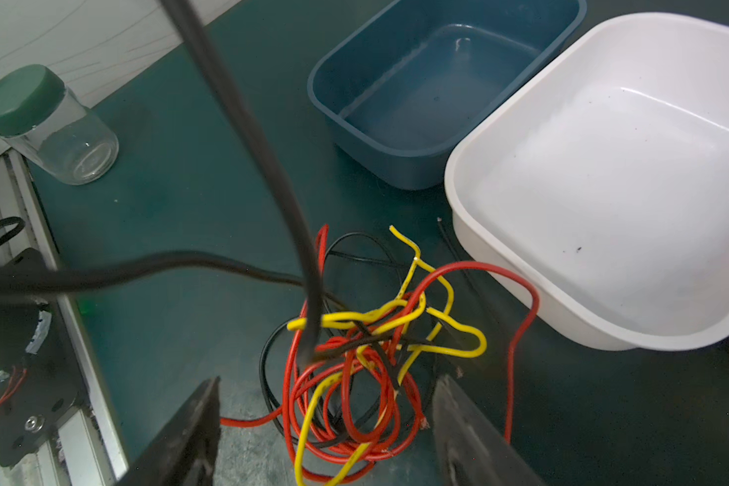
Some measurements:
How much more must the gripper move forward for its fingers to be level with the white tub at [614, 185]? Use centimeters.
18.2cm
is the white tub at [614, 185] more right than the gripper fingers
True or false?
true
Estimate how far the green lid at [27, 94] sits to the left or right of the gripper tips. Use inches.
11.6in to the left
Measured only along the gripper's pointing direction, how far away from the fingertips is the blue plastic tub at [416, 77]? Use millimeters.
338mm
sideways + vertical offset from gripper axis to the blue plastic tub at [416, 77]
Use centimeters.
10.7cm to the right / 3.9cm up
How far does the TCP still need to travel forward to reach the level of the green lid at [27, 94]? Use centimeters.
28.7cm
